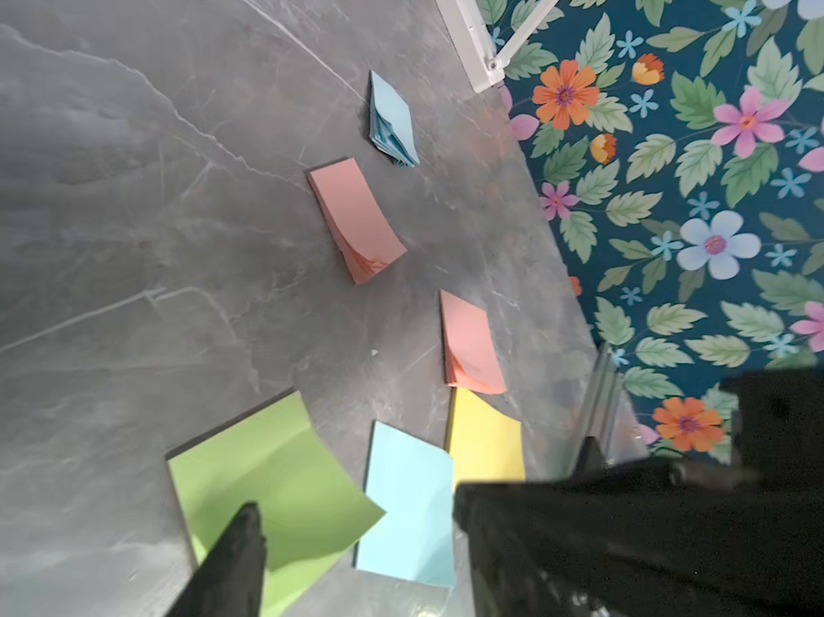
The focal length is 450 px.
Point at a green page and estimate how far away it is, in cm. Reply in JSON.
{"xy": [268, 462], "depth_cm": 22.2}
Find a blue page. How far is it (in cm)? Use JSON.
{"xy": [407, 546], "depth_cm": 27.7}
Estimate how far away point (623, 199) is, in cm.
66.7
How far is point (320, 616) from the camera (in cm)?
22.2
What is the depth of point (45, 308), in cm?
16.9
